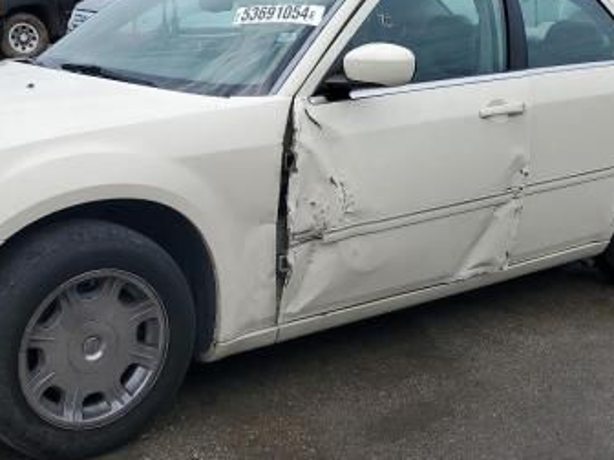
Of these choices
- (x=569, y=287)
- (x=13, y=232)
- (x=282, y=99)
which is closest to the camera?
(x=13, y=232)

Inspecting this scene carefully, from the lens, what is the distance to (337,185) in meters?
3.52

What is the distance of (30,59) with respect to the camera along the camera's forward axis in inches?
166

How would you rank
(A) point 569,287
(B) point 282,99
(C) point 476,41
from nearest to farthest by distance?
(B) point 282,99 → (C) point 476,41 → (A) point 569,287

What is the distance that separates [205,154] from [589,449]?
5.36 ft

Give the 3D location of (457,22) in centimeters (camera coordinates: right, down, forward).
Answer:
(60, -83, 413)

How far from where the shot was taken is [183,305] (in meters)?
3.23

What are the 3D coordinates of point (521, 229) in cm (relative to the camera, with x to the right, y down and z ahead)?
(91, 0, 434)

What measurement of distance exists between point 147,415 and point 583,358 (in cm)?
197

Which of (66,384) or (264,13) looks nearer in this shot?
(66,384)

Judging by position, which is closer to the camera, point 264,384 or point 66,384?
point 66,384

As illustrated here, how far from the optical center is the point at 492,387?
3928mm

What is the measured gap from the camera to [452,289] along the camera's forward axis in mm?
4199

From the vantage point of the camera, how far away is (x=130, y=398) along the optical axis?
3.20m

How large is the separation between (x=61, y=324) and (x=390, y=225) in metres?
1.32

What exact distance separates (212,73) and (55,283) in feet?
3.46

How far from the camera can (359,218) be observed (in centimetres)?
361

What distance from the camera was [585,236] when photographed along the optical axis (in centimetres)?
478

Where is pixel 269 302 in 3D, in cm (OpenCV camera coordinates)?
(-13, 25, 349)

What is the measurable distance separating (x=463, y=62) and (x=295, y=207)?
43.6 inches

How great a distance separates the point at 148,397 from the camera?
10.6ft

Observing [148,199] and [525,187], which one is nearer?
[148,199]

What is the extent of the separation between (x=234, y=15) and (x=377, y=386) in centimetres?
153
